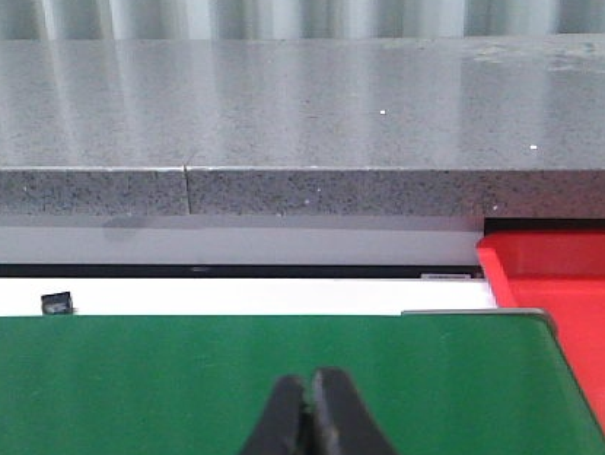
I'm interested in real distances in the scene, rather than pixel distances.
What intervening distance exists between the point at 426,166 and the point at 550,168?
0.086 m

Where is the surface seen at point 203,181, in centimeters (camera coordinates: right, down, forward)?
(-7.3, -3.4, 53.1)

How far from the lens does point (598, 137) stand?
563 mm

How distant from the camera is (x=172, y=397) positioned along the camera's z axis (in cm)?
32.0

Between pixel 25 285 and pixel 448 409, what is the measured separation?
39.3 cm

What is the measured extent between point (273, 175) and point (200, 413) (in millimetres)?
247

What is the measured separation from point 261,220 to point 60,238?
0.161 m

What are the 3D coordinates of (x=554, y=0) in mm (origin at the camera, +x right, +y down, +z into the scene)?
(337, -303, 968)

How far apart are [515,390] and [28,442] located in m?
0.207

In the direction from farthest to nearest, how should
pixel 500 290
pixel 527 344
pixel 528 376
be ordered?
1. pixel 500 290
2. pixel 527 344
3. pixel 528 376

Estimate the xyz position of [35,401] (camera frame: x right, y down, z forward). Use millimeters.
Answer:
(-118, 77, 321)

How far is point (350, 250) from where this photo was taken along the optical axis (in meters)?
0.564

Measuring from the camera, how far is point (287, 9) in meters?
1.046

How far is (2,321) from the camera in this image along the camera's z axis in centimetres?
38.3

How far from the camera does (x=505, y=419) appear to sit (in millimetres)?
299

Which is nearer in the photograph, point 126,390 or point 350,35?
point 126,390

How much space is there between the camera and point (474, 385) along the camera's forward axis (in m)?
0.321

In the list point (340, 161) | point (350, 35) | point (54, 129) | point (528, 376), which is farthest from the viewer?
point (350, 35)

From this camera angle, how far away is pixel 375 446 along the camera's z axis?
9.0 centimetres

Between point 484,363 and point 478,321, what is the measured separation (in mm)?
37

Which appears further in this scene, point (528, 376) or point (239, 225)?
point (239, 225)

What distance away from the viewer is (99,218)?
0.558 meters
